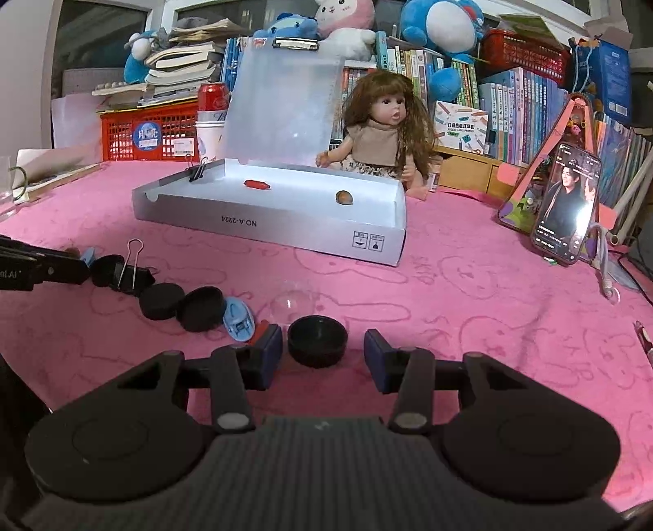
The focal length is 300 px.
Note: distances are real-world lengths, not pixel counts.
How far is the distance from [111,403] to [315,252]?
23.4cm

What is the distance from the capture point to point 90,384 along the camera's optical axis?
12.0 cm

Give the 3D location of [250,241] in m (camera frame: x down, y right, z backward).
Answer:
(-0.019, -0.070, -0.285)

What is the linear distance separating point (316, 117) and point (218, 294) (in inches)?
19.31

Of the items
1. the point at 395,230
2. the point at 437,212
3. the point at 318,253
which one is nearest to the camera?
the point at 395,230

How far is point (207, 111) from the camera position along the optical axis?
1.760 ft

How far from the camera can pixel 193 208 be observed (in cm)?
28.6

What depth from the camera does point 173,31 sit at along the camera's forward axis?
54.1cm

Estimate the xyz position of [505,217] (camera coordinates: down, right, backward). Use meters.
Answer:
(-0.069, 0.296, -0.427)

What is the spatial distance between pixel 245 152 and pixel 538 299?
55.5 centimetres

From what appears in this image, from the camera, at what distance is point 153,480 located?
0.115ft

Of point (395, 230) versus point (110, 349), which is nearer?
point (110, 349)

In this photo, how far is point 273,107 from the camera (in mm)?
564

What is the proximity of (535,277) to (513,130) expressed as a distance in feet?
1.413

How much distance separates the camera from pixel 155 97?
0.586m

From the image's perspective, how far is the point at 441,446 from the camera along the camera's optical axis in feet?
0.158

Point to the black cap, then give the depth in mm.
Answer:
(317,341), 157 mm

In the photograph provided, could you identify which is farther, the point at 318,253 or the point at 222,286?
the point at 318,253
